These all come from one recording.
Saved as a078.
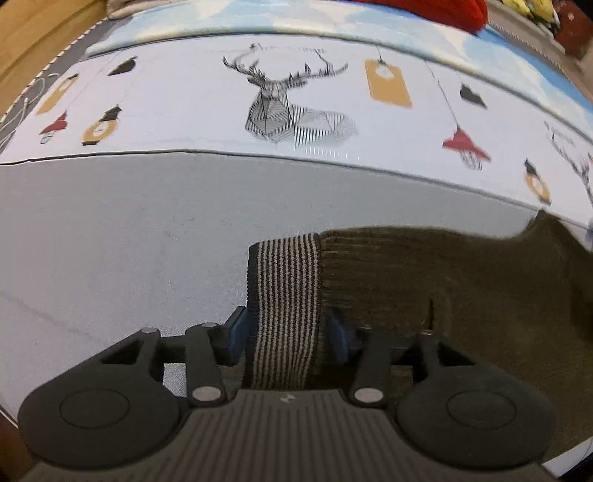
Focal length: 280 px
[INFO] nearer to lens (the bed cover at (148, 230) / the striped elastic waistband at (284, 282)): the striped elastic waistband
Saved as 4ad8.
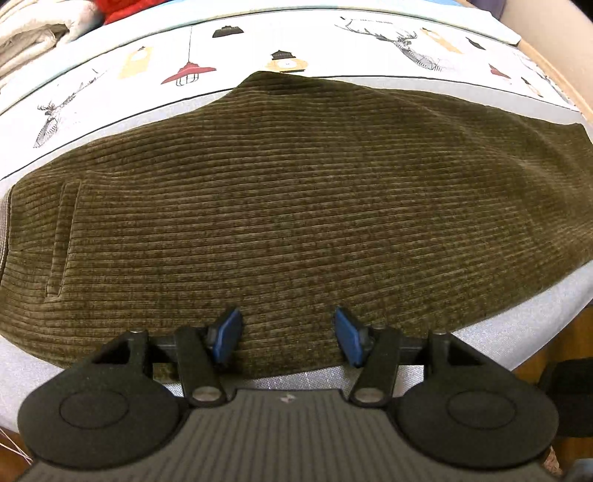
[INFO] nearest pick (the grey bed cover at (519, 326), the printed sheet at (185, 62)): the grey bed cover
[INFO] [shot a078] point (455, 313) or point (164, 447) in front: point (164, 447)
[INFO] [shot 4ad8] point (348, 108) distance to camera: 23.1 cm
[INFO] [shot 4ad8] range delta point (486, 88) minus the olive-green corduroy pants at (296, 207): 14.4 cm
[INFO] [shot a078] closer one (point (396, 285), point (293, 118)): point (396, 285)
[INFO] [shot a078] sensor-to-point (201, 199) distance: 23.8 cm
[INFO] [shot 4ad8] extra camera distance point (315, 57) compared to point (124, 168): 12.7 cm
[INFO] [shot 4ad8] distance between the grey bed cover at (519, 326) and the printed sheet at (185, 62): 50.2 cm
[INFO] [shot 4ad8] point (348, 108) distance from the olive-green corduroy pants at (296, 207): 12.3 cm
